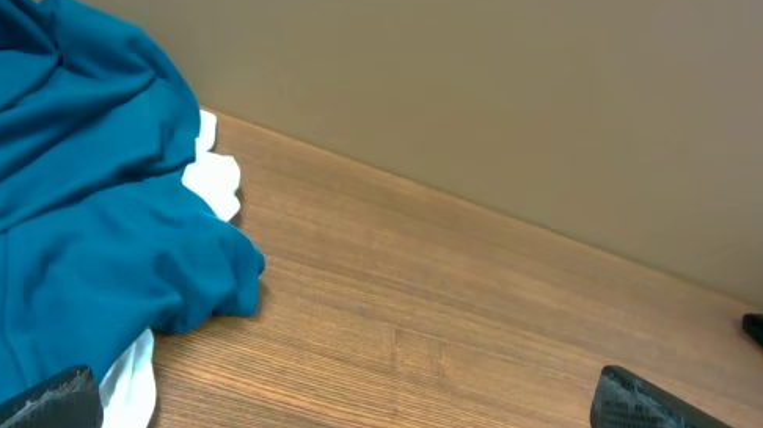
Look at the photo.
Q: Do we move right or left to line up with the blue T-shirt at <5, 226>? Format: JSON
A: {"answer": "left"}
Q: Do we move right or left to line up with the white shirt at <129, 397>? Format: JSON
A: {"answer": "left"}
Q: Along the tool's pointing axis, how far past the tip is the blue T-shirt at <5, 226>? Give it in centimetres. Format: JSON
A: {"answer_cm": 18.3}
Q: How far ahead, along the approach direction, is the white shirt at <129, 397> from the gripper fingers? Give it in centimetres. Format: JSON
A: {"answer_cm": 11.5}
